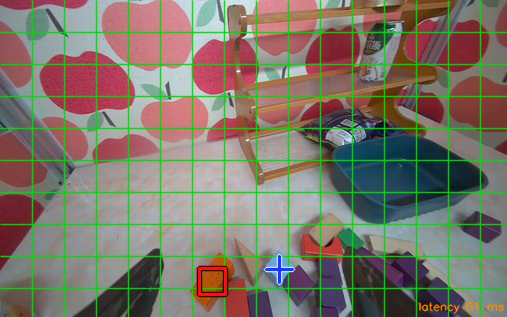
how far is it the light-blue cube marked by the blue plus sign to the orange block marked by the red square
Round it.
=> 9 centimeters
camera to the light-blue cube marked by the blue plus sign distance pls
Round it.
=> 25 centimeters
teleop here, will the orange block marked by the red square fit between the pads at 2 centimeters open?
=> no
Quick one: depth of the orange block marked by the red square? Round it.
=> 25 centimeters
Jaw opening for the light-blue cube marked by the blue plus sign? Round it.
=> 4 centimeters
